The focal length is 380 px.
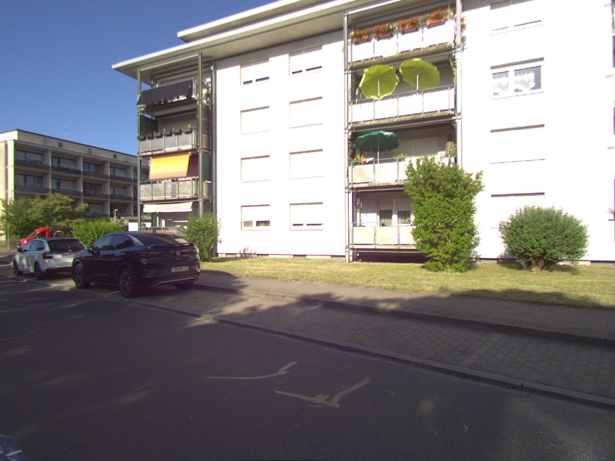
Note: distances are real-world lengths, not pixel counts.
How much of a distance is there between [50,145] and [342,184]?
4485 centimetres

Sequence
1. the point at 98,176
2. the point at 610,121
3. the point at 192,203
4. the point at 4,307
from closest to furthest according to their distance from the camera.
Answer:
the point at 4,307 < the point at 610,121 < the point at 192,203 < the point at 98,176

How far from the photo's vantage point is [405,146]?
63.0 feet

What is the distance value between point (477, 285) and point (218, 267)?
927 centimetres

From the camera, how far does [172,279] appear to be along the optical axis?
9184mm

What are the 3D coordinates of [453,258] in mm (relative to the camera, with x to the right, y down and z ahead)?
(4907, 921, 13237)

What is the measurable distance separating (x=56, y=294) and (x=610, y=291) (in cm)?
1302

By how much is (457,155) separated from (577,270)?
5977mm

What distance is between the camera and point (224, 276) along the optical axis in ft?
40.5

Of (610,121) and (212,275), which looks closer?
(212,275)

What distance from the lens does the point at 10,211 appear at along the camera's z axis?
37.6 metres

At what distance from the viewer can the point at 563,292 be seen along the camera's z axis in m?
7.88

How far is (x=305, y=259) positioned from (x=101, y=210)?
44630 mm

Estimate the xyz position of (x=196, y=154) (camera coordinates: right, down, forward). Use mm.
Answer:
(-6619, -4427, 22616)

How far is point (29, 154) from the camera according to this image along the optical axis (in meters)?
44.9

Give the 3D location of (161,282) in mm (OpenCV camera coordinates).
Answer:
(-3455, 1195, 8911)

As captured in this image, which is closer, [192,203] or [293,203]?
[293,203]

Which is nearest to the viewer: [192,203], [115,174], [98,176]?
[192,203]

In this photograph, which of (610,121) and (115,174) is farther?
(115,174)

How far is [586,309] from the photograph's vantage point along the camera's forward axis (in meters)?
6.61

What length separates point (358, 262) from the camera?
18.9 meters

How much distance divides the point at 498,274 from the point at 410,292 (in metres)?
5.12

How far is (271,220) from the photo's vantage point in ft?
70.4
